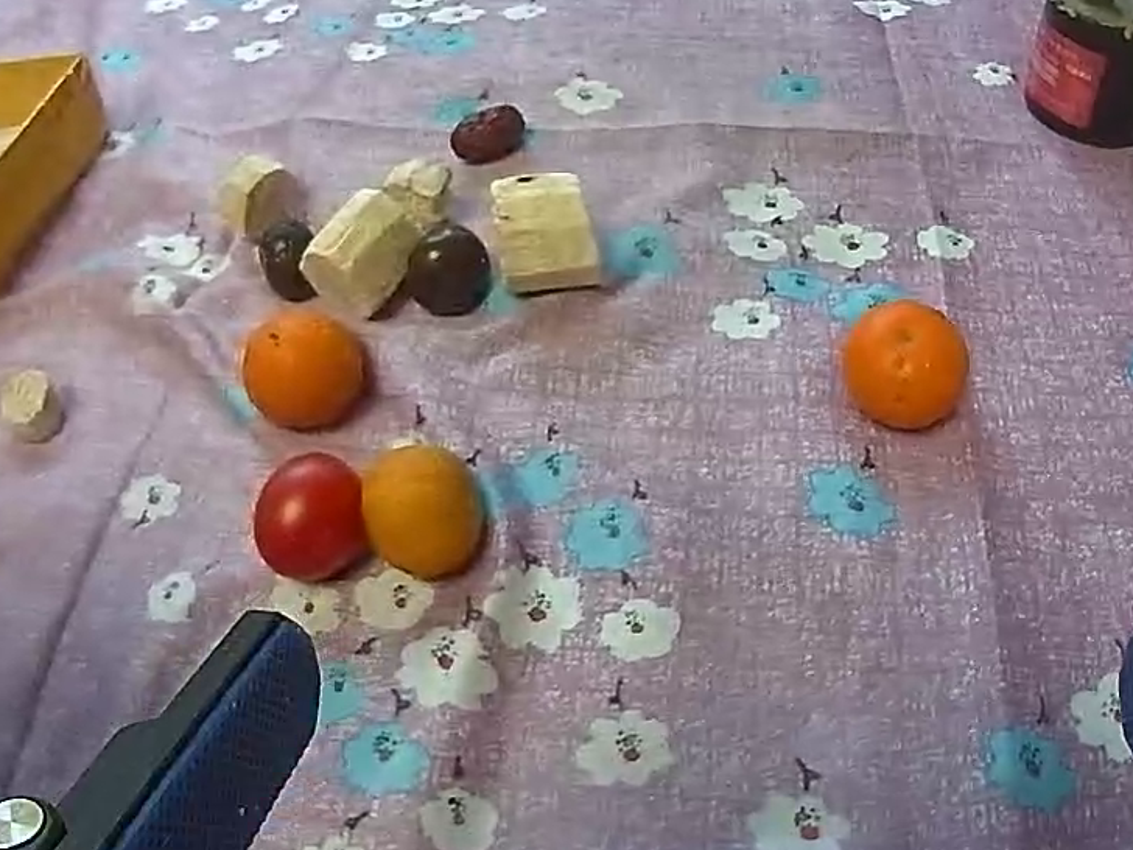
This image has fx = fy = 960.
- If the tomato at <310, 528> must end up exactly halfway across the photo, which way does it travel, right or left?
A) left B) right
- B
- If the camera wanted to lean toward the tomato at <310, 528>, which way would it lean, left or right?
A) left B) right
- A
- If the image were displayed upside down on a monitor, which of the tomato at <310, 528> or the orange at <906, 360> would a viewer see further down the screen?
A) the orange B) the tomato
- A
